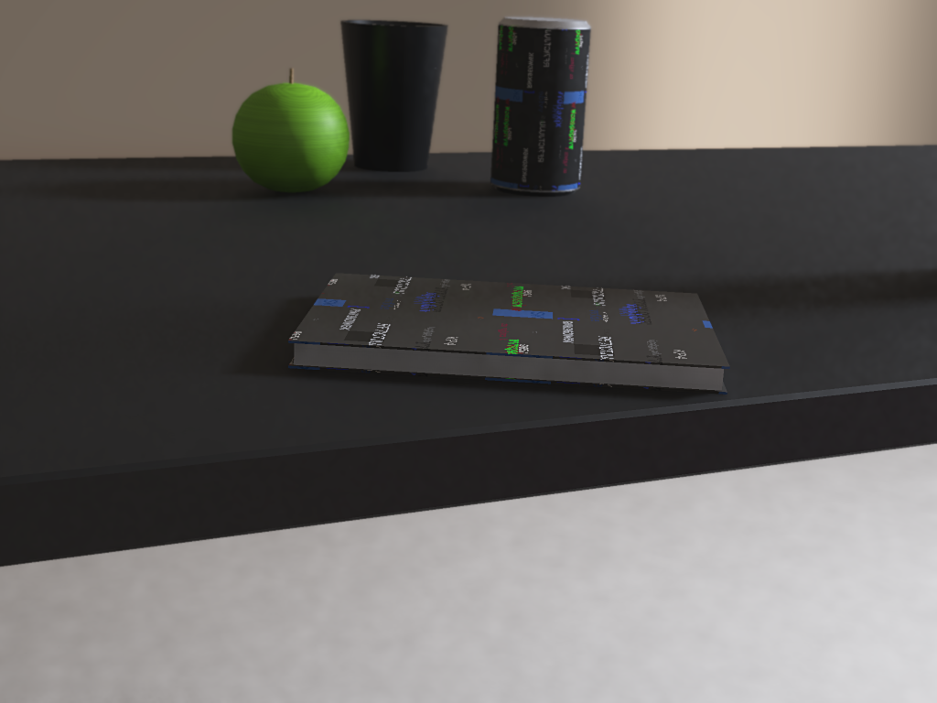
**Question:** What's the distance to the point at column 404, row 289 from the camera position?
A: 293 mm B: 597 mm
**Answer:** B

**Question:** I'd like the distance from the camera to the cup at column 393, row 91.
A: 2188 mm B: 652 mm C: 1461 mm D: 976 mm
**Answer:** D

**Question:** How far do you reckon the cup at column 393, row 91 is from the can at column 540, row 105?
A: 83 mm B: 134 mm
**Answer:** B

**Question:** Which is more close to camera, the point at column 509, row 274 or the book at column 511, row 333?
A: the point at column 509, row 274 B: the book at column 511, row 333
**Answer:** B

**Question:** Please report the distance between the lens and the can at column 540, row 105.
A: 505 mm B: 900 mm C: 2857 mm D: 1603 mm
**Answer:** B

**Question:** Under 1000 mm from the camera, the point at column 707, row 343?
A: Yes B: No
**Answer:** A

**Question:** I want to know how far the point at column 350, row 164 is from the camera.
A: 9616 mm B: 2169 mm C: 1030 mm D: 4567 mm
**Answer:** C

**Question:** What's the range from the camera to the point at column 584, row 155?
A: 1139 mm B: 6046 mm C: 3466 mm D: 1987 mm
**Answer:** A

